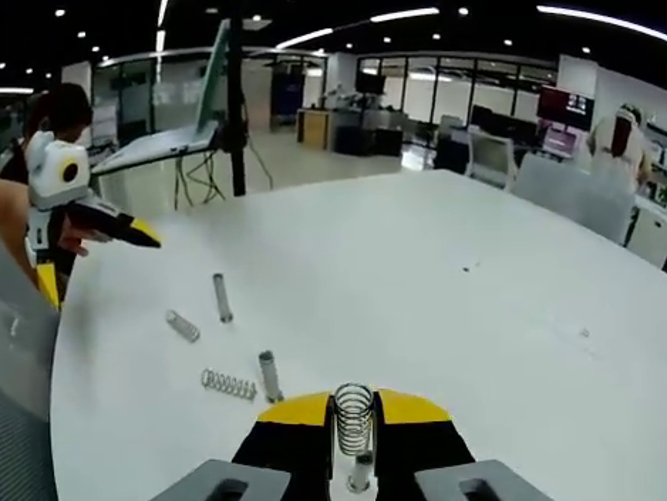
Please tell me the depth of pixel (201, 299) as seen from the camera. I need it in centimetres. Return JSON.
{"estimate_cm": 35.4}
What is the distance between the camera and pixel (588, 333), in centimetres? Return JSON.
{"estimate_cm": 30.5}
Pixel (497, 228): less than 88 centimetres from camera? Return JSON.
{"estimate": true}
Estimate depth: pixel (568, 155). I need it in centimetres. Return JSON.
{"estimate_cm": 262.5}
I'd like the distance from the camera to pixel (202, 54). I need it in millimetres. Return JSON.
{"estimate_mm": 4410}
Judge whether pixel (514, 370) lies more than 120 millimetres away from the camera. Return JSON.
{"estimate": true}
